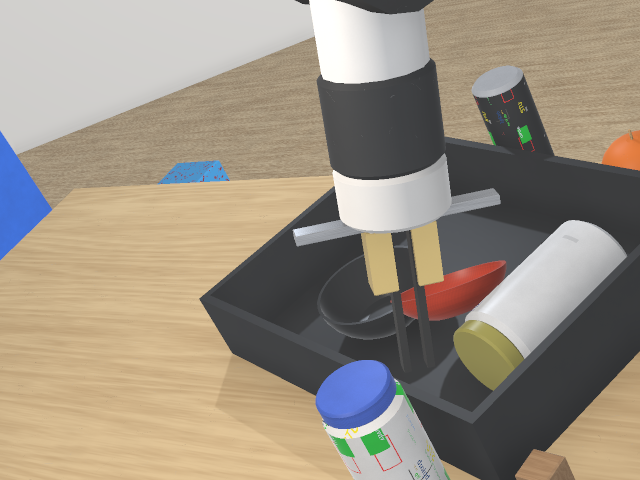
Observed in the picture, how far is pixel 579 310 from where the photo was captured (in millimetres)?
894

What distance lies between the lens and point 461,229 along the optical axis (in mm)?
1194

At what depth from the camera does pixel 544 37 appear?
3486 millimetres

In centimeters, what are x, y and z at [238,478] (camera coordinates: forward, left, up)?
(102.7, 7.2, -21.2)

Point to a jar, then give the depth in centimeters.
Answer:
[535, 299], 93.0 centimeters

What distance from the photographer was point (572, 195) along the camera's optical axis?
109.5cm

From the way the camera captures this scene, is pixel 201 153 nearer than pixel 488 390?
No

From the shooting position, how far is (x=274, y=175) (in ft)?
11.511

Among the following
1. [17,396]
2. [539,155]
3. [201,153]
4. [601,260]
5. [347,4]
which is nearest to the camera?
[347,4]

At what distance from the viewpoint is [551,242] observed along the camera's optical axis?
3.190 feet

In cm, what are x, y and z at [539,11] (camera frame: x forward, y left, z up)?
(365.1, -69.3, 72.1)

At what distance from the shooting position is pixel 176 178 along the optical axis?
3107mm

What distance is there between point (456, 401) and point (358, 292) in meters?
0.203

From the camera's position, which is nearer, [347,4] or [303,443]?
[347,4]

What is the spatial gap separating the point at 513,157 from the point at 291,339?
0.290m

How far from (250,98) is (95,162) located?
629 millimetres

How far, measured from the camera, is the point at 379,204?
0.613 metres

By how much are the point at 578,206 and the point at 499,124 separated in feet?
0.375
